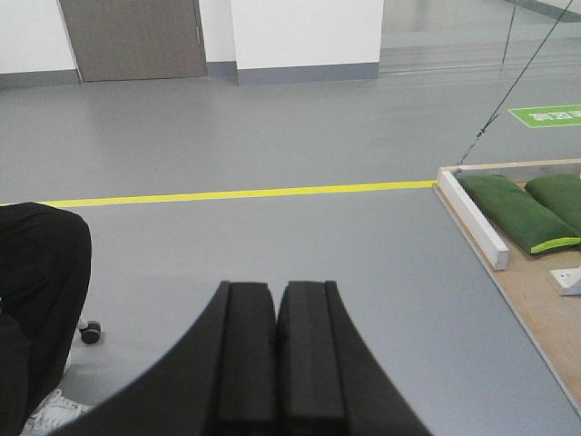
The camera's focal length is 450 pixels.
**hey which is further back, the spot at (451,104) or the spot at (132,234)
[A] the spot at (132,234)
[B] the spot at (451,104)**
B

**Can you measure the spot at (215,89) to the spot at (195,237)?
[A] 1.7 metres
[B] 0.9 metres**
A

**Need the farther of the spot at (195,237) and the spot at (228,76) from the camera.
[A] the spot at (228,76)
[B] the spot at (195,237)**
A

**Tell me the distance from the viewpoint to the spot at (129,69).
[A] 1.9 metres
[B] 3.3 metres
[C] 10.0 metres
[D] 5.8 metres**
B

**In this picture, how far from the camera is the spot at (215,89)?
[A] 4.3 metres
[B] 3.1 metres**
B

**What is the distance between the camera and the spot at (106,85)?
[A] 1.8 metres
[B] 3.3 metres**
B

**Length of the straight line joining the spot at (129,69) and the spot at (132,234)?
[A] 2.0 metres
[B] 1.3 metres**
A

